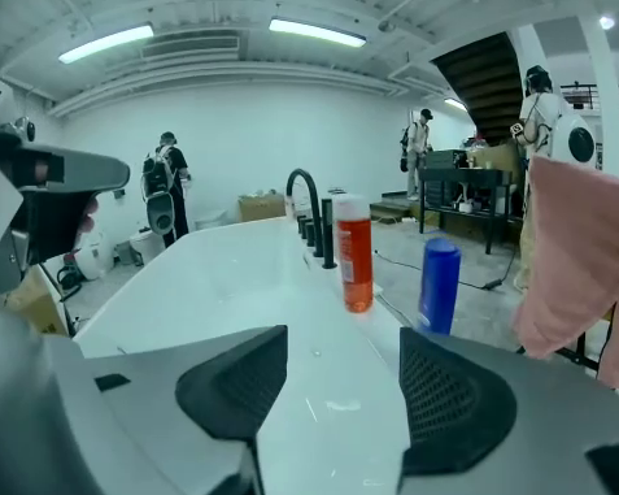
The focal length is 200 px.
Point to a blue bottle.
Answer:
[440,285]

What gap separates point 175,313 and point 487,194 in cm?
348.8

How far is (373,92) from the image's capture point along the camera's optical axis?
3226 millimetres

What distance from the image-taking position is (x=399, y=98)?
134.51 inches

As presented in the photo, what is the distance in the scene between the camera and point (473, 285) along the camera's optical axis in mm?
1194

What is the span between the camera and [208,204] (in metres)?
3.030

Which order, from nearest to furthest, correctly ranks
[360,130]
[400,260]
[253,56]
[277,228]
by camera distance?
[277,228], [400,260], [253,56], [360,130]

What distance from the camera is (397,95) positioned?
10.823 ft

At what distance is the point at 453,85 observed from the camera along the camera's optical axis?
2.210 meters

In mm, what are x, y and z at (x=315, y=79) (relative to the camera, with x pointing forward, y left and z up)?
(2715, -9, 2885)

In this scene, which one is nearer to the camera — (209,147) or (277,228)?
(277,228)

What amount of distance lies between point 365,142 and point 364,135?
0.138 metres

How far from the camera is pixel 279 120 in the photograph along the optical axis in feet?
9.676

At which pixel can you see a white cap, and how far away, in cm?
(352,208), 29.5 cm

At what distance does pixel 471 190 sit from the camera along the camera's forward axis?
206.6 centimetres

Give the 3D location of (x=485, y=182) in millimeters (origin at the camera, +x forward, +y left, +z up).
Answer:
(1419, -1762, 632)

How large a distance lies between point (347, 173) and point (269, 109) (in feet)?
6.115

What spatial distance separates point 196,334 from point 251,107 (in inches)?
128.35

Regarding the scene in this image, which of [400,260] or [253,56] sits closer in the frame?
[400,260]
